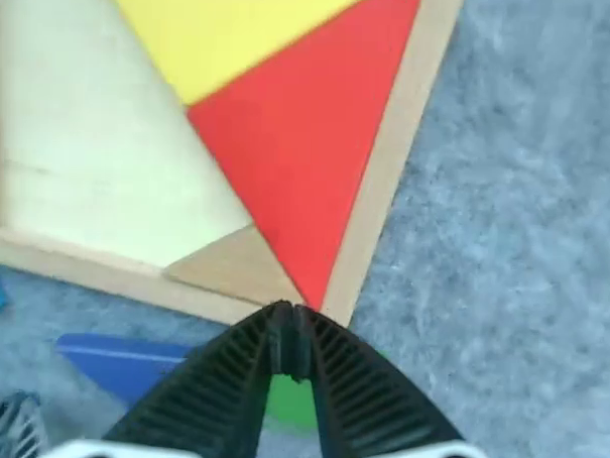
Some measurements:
Question: i need the depth for the red triangle @ column 312, row 157
Use inches.
Answer: Roughly 4.8 in

Question: Please report the distance between the lens and the point at column 56, row 215. Use inches.
Answer: Roughly 5.6 in

Question: How far off is the square wooden tray @ column 392, row 168 from whoever took this picture, in inches?
Answer: Roughly 4.8 in

Question: What's the distance from my viewpoint to the yellow triangle @ column 220, row 28, in inches?
Answer: Roughly 4.4 in

